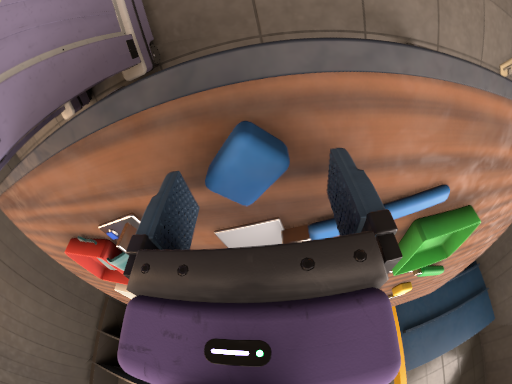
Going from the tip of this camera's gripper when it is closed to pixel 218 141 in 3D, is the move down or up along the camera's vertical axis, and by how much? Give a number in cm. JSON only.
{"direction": "up", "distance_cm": 2.7}

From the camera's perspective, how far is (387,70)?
0.278 ft

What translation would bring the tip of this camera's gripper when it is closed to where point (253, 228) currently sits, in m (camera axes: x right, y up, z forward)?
(-0.003, -0.042, 0.063)

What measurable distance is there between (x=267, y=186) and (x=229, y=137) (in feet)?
0.124

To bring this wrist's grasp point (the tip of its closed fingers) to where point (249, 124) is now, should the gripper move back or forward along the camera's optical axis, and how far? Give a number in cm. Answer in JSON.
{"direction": "back", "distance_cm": 1.9}

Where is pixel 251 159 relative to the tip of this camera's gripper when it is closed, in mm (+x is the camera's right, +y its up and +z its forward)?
(-3, 11, -22)

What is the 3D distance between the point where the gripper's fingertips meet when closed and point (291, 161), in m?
0.031

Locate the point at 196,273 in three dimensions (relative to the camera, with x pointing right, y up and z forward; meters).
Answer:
(-0.021, -0.028, 0.064)

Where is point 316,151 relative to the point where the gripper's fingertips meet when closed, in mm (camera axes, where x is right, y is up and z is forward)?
(42, 21, 4)

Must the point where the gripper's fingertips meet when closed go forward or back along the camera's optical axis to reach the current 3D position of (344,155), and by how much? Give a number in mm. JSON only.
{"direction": "back", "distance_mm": 28}

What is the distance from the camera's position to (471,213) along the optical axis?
0.165 meters

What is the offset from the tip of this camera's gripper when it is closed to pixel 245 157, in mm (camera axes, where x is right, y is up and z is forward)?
(-6, 12, -23)

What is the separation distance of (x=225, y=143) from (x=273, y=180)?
0.037 metres

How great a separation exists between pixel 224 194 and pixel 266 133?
0.154ft

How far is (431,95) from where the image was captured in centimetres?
9.3

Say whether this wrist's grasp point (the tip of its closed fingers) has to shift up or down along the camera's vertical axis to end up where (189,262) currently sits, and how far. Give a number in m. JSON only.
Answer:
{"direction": "down", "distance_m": 0.033}

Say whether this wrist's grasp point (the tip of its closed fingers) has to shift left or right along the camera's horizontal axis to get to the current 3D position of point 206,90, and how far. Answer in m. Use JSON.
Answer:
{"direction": "left", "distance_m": 0.029}

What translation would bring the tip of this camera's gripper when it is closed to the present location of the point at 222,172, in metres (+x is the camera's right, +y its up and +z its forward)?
(-0.020, 0.004, -0.014)

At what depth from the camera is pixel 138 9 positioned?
0.438m

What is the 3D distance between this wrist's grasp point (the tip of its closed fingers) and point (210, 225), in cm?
9.2
